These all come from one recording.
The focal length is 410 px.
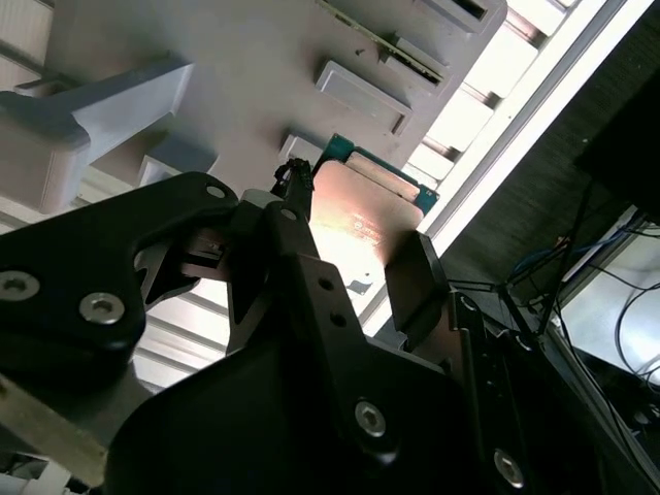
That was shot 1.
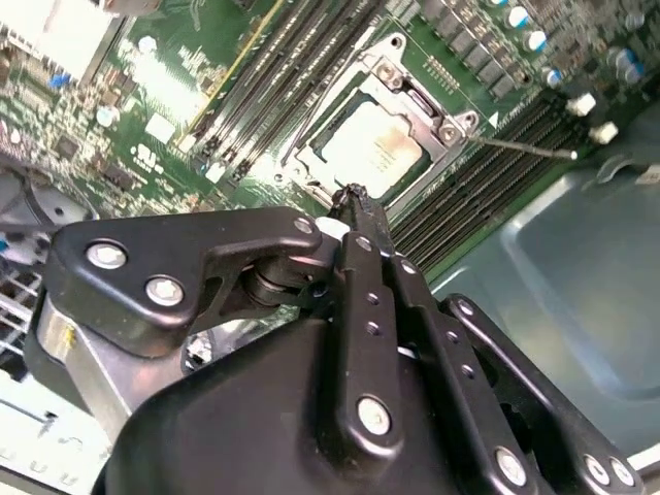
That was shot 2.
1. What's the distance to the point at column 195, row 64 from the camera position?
Somewhere near 209 millimeters.
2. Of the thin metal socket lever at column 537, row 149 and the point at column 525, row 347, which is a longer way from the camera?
The thin metal socket lever at column 537, row 149 is deeper.
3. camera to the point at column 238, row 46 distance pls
204 millimeters from the camera.
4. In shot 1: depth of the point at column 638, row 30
It's about 959 millimeters away.
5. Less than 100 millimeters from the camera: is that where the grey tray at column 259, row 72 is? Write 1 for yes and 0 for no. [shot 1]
0
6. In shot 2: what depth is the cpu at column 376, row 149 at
Its depth is about 220 millimeters.
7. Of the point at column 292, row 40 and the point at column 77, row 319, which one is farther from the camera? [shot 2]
The point at column 292, row 40 is farther.
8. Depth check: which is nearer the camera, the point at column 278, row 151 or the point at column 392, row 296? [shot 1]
The nearer one is the point at column 392, row 296.
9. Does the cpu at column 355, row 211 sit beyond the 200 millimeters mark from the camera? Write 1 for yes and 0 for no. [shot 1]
0
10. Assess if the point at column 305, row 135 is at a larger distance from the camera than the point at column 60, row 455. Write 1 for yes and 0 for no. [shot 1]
1
